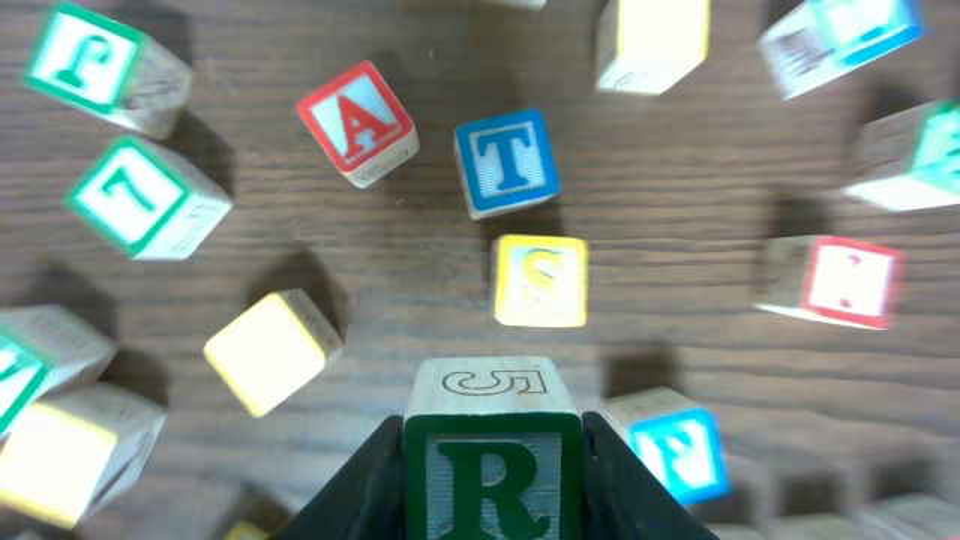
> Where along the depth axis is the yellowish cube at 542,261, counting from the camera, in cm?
The camera sees the yellowish cube at 542,261 at a depth of 16.6 centimeters.
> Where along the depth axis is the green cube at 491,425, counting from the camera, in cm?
The camera sees the green cube at 491,425 at a depth of 8.0 centimeters.
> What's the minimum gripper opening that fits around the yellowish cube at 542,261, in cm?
The estimated width of the yellowish cube at 542,261 is 3.1 centimeters.
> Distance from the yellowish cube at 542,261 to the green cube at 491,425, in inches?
A string stretched from the green cube at 491,425 to the yellowish cube at 542,261 would measure 3.7 inches.
